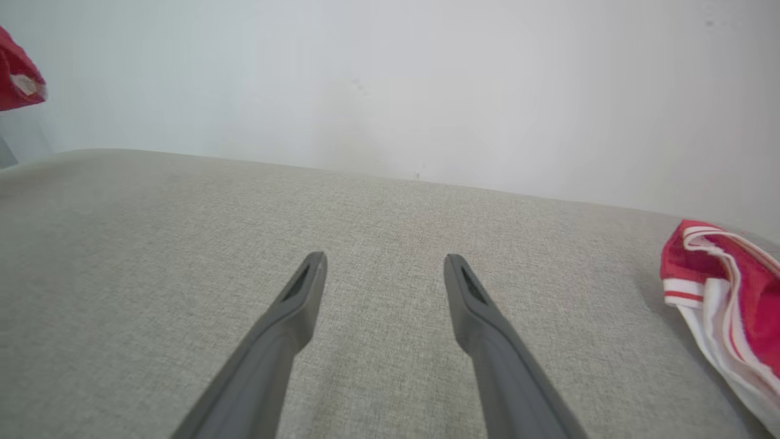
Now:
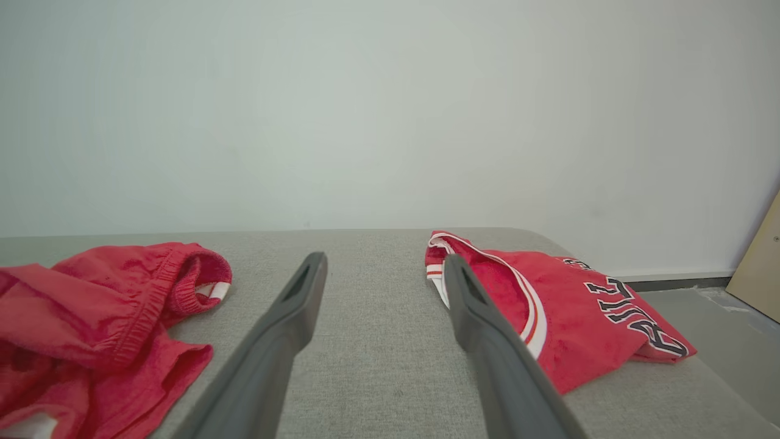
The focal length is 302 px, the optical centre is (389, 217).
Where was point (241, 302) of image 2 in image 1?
[361, 279]
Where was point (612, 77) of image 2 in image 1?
out of view
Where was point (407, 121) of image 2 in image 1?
[577, 49]
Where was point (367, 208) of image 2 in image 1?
[492, 164]
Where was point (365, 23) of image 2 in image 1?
out of view
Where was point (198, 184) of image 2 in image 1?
[305, 113]
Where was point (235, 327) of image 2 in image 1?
[355, 323]
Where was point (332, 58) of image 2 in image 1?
out of view
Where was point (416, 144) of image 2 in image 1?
[582, 85]
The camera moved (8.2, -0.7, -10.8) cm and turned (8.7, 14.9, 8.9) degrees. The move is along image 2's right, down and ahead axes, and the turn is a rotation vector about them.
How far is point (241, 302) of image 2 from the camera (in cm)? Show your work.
Match in image 1: (361, 279)
Lens distortion: small
Without the rotation = (361, 279) rotated by (-8.7, -14.9, -8.9) degrees = (290, 345)
Shift in x = 290 − 241 = 49 px
Pixels from centre = 290 − 389 = -99 px
Depth = (focal length × move right − pixels from centre × move ahead) ÷ shift = (302 × 8.2 − (-99) × (-10.8)) ÷ 49 = (2476.4 − 1069.2) ÷ 49 = 1407.2 ÷ 49 = 28.7 cm
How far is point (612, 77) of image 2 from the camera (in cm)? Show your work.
Match in image 1: out of view, so can't triangulate
Depth ≈ 63.9 cm
